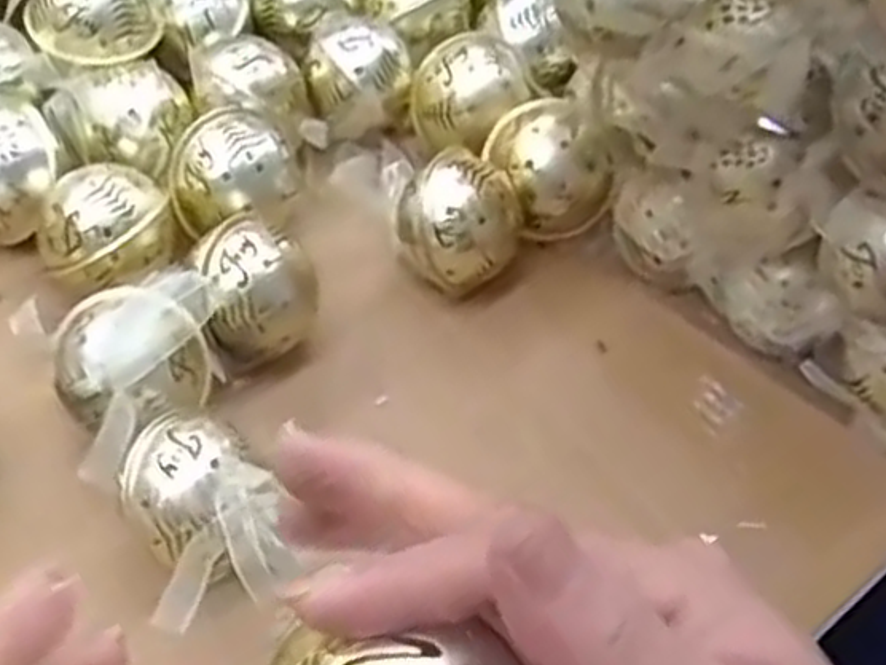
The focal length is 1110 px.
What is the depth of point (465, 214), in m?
0.46
